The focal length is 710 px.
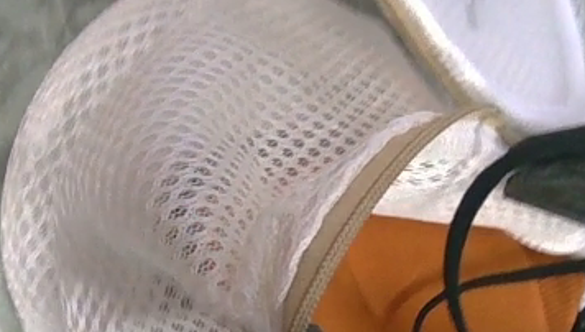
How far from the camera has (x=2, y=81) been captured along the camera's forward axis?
201 mm

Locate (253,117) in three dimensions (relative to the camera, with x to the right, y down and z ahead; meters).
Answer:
(-0.009, -0.011, 0.174)

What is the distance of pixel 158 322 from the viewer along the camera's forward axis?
16.9 cm

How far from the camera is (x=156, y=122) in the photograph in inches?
7.28

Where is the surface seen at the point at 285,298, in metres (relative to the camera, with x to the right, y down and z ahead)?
(-0.001, 0.024, 0.125)

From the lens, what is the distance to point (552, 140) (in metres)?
0.169

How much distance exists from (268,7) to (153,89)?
0.042 meters

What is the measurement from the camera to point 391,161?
13.8 cm

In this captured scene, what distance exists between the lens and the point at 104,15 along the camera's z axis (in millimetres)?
216

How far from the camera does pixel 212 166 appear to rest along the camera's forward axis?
0.169 metres

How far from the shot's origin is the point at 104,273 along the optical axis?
0.185 metres

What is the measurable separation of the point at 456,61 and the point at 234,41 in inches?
2.34

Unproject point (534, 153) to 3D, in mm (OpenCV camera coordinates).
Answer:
(59, -3, 170)

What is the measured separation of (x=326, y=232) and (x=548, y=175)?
67 millimetres

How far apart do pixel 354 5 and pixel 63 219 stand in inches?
5.50

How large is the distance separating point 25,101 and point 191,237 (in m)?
0.075

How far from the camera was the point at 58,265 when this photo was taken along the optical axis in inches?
7.79
